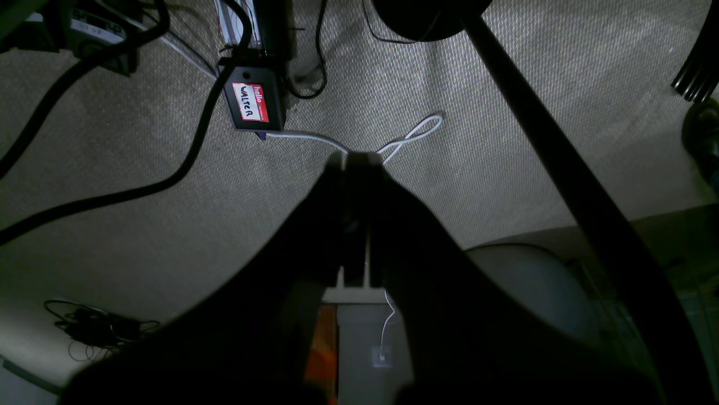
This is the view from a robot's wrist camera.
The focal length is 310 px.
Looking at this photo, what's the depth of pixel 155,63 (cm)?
approx. 29.0cm
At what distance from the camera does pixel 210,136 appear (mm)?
approx. 353mm
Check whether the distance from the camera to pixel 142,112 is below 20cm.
no
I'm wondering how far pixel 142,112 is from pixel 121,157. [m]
approx. 0.081m
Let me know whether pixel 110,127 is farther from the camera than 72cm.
no
